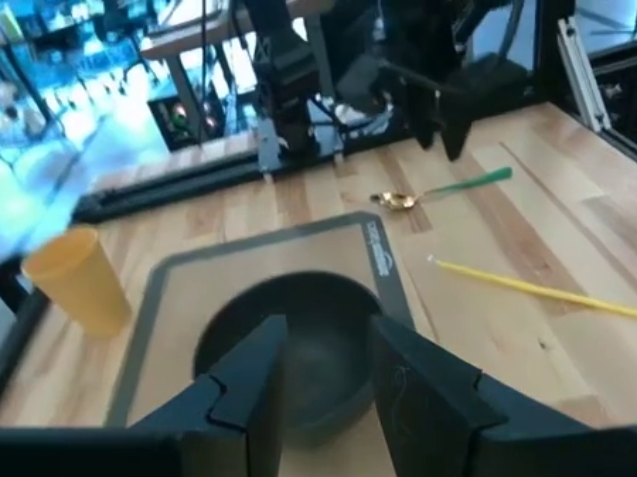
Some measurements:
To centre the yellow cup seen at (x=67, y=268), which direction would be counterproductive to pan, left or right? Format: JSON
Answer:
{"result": "right"}
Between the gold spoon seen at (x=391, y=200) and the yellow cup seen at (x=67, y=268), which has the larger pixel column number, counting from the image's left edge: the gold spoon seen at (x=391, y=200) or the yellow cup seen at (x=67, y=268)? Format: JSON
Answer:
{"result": "the gold spoon"}
